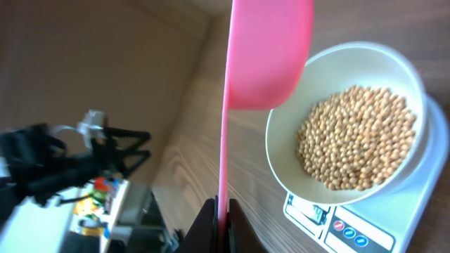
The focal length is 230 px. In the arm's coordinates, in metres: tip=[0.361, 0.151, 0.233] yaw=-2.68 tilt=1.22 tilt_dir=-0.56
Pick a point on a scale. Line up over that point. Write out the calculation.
Scale: pixel (368, 225)
Going straight down, the gripper lands at: (430, 235)
Error right in the picture ≈ -0.044 m
Error up in the picture ≈ 0.010 m
Picture right, in the arm's axes = (cos(yaw), sin(yaw)) = (cos(-2.68), sin(-2.68)) = (-0.895, -0.445)
Picture up, in the arm's axes = (-sin(yaw), cos(yaw)) = (0.445, -0.895)
Move = error right · picture right + error up · picture up = -0.044 · (-0.895, -0.445) + 0.010 · (0.445, -0.895) = (0.044, 0.011) m
Target = tip + move = (0.361, 0.151) + (0.044, 0.011) = (0.405, 0.162) m
Distance to move = √(0.044² + 0.011²) = 0.045 m
Lined up to begin with (within 0.02 m)? 0.045 ≥ 0.02, so no
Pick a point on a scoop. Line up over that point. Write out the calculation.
Scoop: pixel (271, 27)
Going straight down, the gripper lands at: (430, 235)
Error right in the picture ≈ 0.039 m, after correcting for the viewing angle (in raw pixels, the point is left of the landing spot)
Error up in the picture ≈ 0.072 m
Picture right, in the arm's axes = (cos(yaw), sin(yaw)) = (cos(-2.68), sin(-2.68)) = (-0.895, -0.445)
Picture up, in the arm's axes = (-sin(yaw), cos(yaw)) = (0.445, -0.895)
Move = error right · picture right + error up · picture up = 0.039 · (-0.895, -0.445) + 0.072 · (0.445, -0.895) = (-0.003, -0.082) m
Target = tip + move = (0.361, 0.151) + (-0.003, -0.082) = (0.358, 0.069) m
Distance to move = √((-0.003)² + (-0.082)²) = 0.082 m
Lined up to begin with (within 0.02 m)? 0.082 ≥ 0.02, so no
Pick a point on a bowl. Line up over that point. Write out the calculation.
Bowl: pixel (364, 64)
Going straight down, the gripper lands at: (430, 235)
Error right in the picture ≈ 0.023 m, after correcting for the viewing angle (in raw pixels, the point is left of the landing spot)
Error up in the picture ≈ 0.157 m
Picture right, in the arm's axes = (cos(yaw), sin(yaw)) = (cos(-2.68), sin(-2.68)) = (-0.895, -0.445)
Picture up, in the arm's axes = (-sin(yaw), cos(yaw)) = (0.445, -0.895)
Move = error right · picture right + error up · picture up = 0.023 · (-0.895, -0.445) + 0.157 · (0.445, -0.895) = (0.049, -0.151) m
Target = tip + move = (0.361, 0.151) + (0.049, -0.151) = (0.410, 0.000) m
Distance to move = √(0.049² + (-0.151)²) = 0.159 m
Lined up to begin with (within 0.02 m)? 0.159 ≥ 0.02, so no
